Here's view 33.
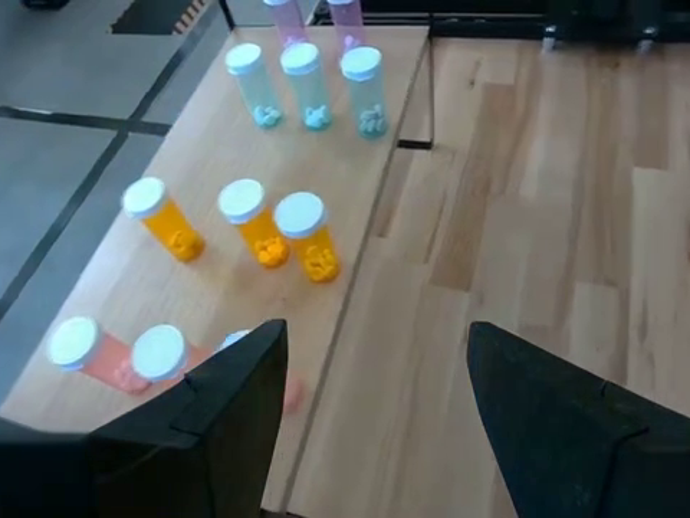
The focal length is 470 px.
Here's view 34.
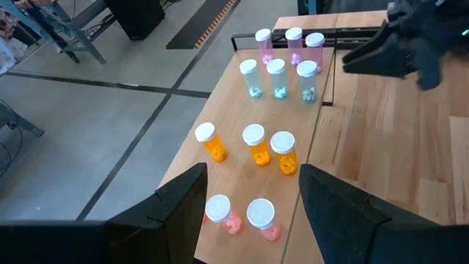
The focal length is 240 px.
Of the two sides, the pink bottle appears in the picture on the right.
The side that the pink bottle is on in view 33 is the left.
